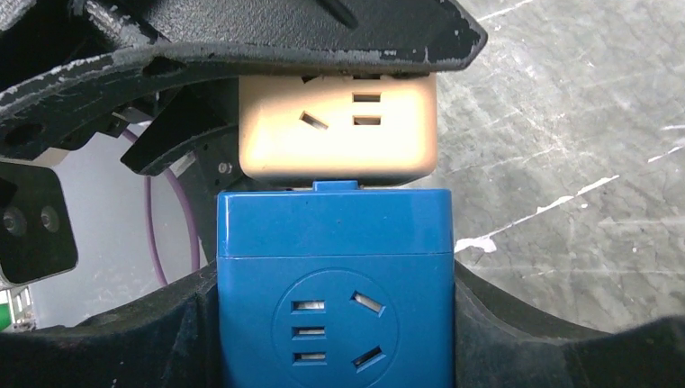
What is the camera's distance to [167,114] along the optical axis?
159 mm

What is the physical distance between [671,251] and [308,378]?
9.03 inches

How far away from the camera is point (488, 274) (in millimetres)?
263

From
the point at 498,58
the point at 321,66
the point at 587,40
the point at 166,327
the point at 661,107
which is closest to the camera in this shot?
the point at 166,327

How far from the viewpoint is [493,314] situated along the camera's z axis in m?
0.078

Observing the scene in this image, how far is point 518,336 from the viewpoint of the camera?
0.196ft

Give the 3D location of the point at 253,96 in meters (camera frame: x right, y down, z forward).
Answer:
(-0.023, -0.025, 0.103)

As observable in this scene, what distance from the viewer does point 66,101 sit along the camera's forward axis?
0.082m

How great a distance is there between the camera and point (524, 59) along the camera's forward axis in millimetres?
258

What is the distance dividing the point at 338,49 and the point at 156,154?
9.8cm

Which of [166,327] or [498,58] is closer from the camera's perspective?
[166,327]

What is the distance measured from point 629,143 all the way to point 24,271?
0.296 meters

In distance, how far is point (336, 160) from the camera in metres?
0.100

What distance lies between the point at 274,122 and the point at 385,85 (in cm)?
3.0

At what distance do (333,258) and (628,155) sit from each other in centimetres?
22.0

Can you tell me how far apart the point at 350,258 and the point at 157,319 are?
0.042m

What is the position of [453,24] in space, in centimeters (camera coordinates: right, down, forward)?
(2.9, -4.4, 10.1)

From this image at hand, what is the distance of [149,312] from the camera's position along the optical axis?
0.263 feet

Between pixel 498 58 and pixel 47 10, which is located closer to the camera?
pixel 47 10

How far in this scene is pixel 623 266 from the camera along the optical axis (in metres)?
0.223

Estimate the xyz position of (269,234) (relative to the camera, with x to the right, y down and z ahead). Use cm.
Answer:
(-1.7, 1.0, 9.4)

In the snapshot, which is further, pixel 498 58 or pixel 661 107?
pixel 498 58

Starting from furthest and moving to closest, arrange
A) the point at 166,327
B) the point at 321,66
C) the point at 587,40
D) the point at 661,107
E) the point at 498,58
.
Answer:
the point at 498,58 > the point at 587,40 > the point at 661,107 > the point at 321,66 > the point at 166,327
